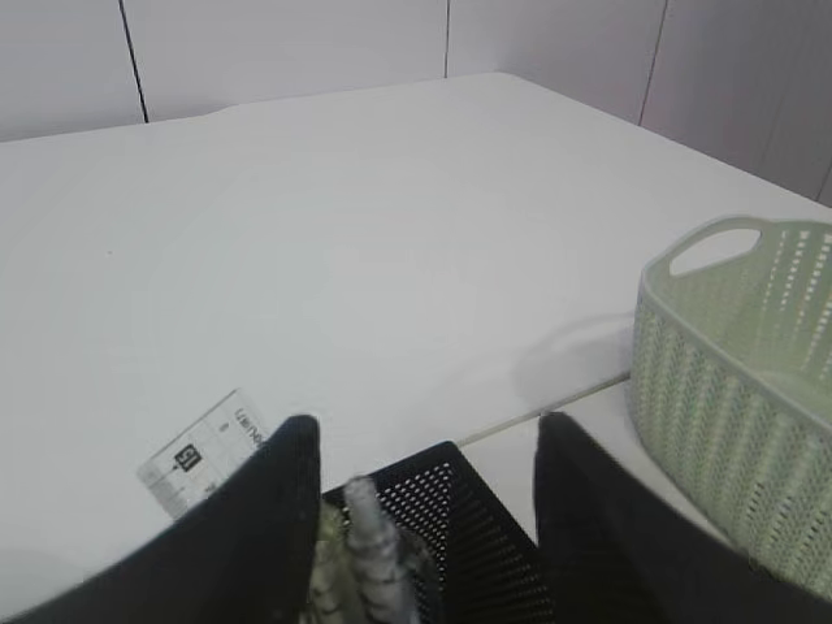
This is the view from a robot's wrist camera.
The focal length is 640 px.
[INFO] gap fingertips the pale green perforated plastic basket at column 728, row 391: 17 centimeters.
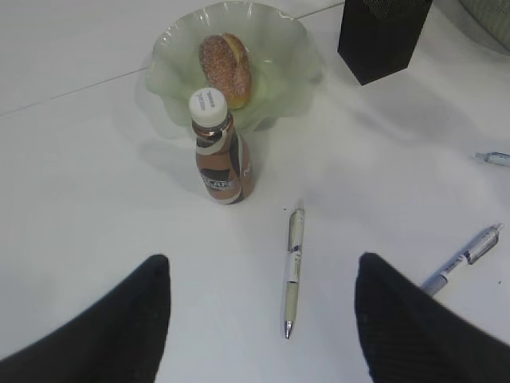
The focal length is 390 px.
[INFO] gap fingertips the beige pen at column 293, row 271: 30 centimeters.
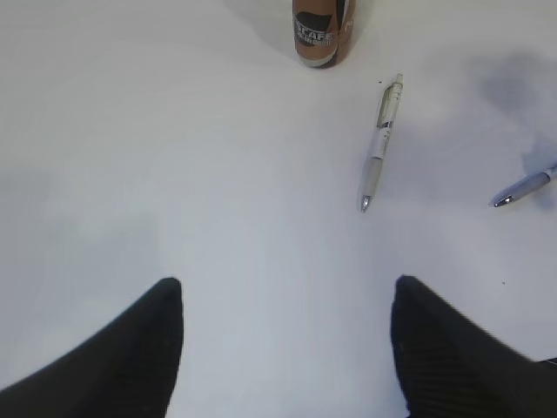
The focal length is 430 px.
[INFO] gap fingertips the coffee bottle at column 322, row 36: 32 centimeters.
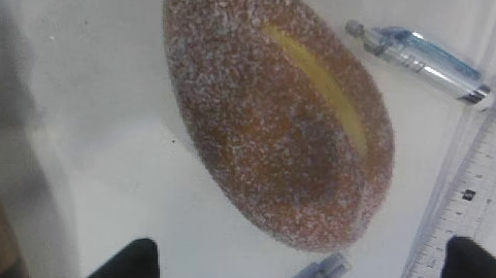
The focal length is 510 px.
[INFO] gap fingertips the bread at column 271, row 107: 5 centimeters.
